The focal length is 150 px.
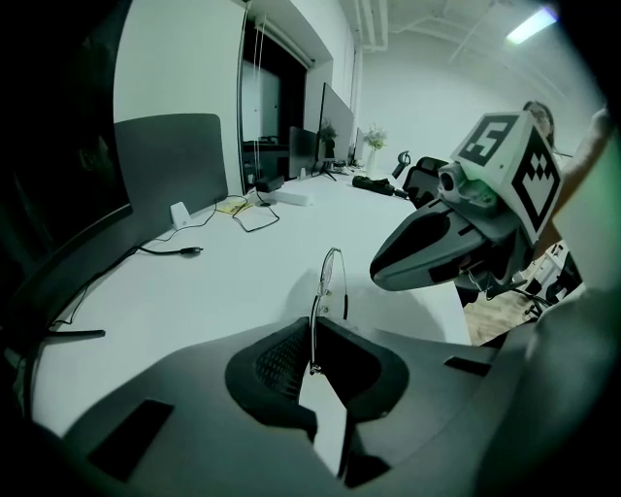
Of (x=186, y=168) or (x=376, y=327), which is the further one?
(x=186, y=168)

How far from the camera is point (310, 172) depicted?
874 millimetres

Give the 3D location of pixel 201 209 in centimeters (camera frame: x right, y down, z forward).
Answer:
(-30.2, -10.5, 33.9)

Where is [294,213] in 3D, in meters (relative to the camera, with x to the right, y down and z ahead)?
(-0.047, -0.093, 0.387)

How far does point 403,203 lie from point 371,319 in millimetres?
610

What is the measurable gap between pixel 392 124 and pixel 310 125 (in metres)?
1.868

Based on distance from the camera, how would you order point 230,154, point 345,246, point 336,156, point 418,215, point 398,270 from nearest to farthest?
point 398,270, point 418,215, point 345,246, point 230,154, point 336,156

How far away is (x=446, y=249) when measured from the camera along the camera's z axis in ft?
0.276

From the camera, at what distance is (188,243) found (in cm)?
25.0

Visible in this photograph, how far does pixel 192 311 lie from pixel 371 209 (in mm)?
516

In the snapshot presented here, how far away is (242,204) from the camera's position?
1.338ft

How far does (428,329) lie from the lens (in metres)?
0.144

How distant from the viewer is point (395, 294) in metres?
0.190

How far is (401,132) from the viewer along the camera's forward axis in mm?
1957

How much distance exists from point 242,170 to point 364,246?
74.2 centimetres

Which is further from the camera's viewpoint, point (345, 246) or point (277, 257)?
point (345, 246)

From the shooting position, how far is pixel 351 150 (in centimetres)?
157.7

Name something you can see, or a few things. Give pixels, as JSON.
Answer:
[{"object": "thin metal-framed glasses", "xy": [326, 275]}]
